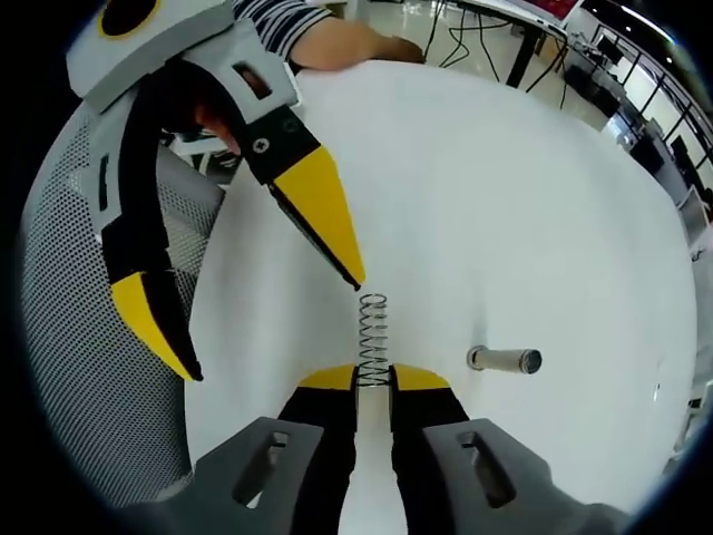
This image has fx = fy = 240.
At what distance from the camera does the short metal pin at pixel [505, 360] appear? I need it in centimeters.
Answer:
Roughly 9 centimeters from the viewpoint.
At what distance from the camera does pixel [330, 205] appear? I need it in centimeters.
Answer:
Roughly 7 centimeters from the viewpoint.
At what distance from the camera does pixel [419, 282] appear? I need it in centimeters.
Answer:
Roughly 15 centimeters from the viewpoint.
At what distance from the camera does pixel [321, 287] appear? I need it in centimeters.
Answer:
Roughly 15 centimeters from the viewpoint.
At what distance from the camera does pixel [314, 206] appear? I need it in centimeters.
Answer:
Roughly 7 centimeters from the viewpoint.
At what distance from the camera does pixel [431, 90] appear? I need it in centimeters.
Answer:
Roughly 23 centimeters from the viewpoint.
